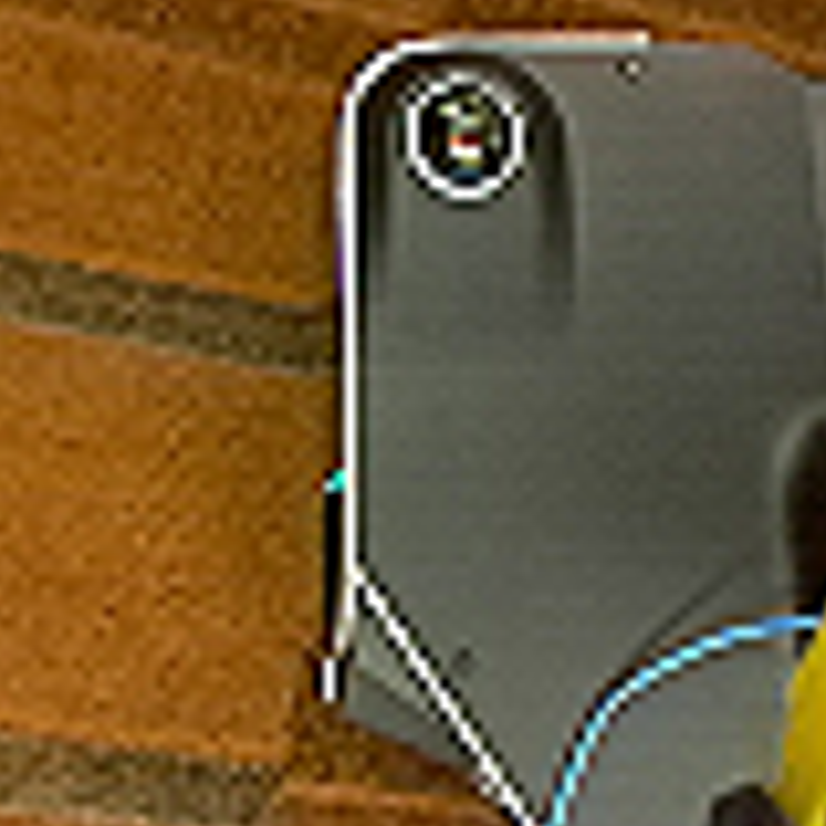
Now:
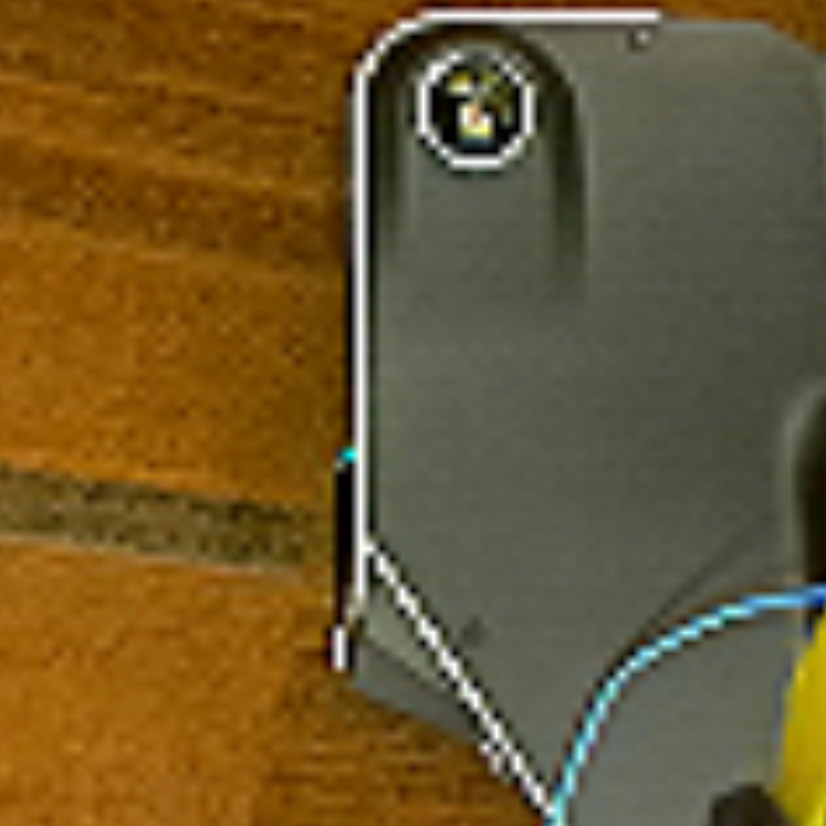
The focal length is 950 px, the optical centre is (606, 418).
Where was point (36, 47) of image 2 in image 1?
out of view
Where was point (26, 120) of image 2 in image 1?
out of view
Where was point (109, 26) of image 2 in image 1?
out of view
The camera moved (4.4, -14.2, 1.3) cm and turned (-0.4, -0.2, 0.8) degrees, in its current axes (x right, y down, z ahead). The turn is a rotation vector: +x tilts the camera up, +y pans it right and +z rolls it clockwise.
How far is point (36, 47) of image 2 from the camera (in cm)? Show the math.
Match in image 1: out of view, so can't triangulate
Depth by eye ≈ 67.4 cm
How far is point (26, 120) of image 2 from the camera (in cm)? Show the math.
Match in image 1: out of view, so can't triangulate
Depth by eye ≈ 67.1 cm
